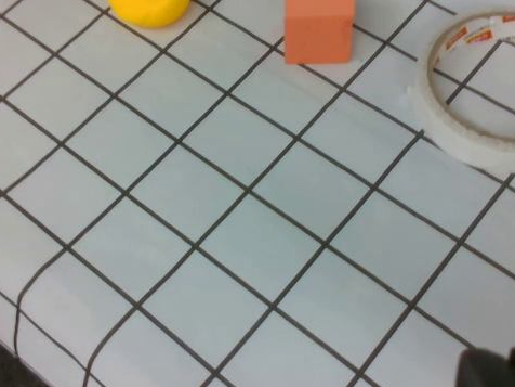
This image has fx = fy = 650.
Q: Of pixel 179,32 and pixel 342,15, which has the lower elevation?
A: Pixel 179,32 is lower.
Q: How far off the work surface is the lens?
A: The camera is at 28.5 centimetres.
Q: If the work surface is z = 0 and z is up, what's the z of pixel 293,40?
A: Its height is 1.7 centimetres.
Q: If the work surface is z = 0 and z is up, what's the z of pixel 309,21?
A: It's 3.1 centimetres up.
